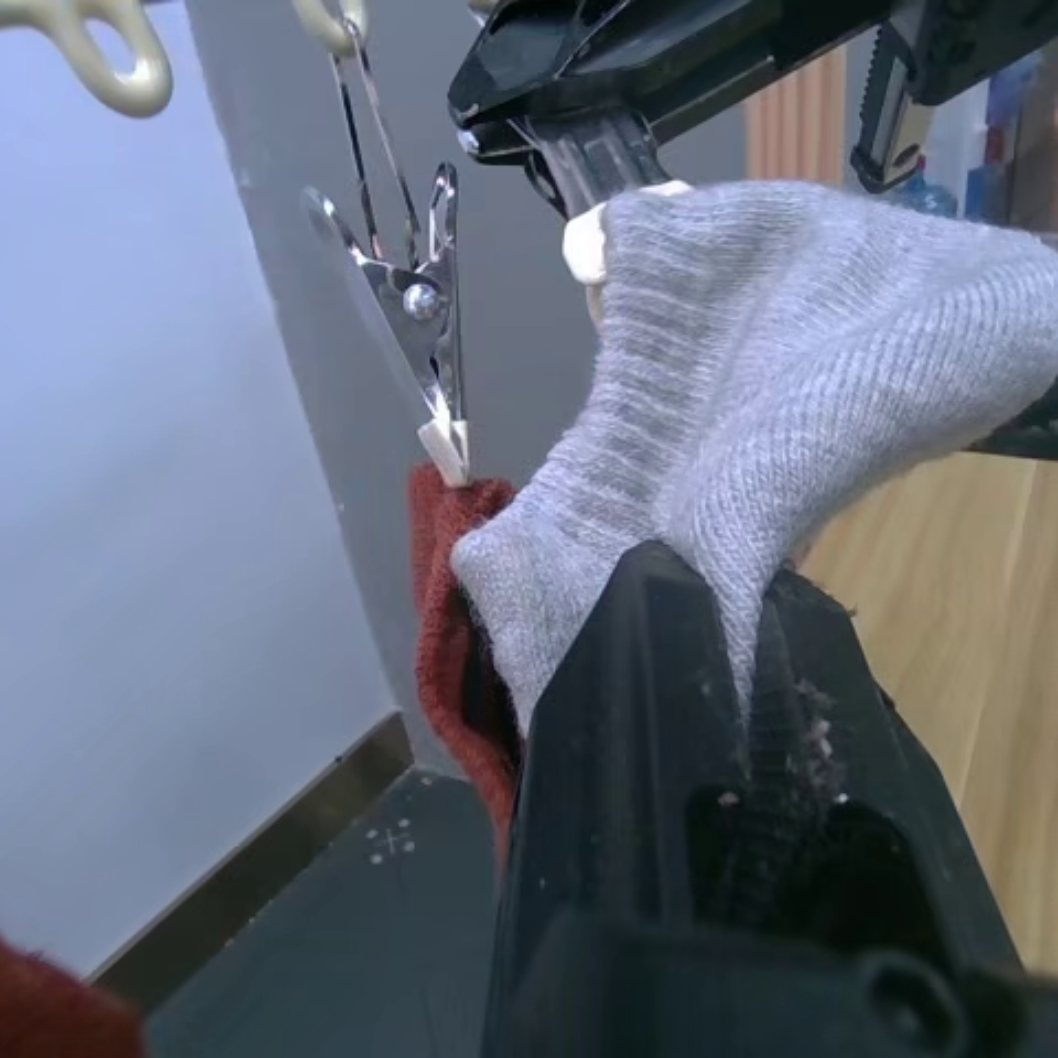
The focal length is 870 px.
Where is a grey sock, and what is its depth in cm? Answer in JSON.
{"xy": [803, 355], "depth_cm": 9.5}
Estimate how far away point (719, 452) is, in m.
0.094
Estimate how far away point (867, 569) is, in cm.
49.2
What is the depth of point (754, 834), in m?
0.065
